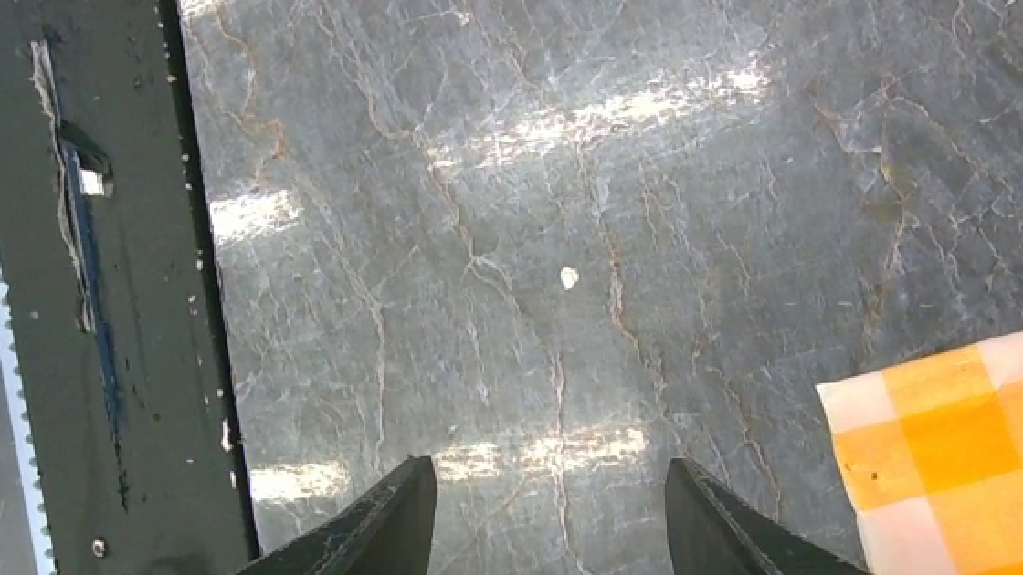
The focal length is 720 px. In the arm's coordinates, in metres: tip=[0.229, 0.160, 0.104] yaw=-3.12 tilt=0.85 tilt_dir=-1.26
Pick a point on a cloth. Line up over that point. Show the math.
Cloth: at (991, 455)
Spot straight below the gripper: (638, 429)
Error right in the image ≈ 0.102 m
Error up in the image ≈ -0.003 m
Image right, in the arm's axes = (cos(yaw), sin(yaw)) = (cos(-3.12), sin(-3.12)) = (-1.000, -0.022)
Image up, in the arm's axes = (-sin(yaw), cos(yaw)) = (0.022, -1.000)
Move = error right × image right + error up × image up = 0.102 × (-1.000, -0.022) + (-0.003) × (0.022, -1.000) = (-0.102, 0.001) m
Goal = tip + move = (0.229, 0.160) + (-0.102, 0.001) = (0.127, 0.161) m
Length of the move = √((-0.102)² + 0.001²) = 0.102 m
Lined up to begin with (within 0.02 m)? 0.102 ≥ 0.02, so no
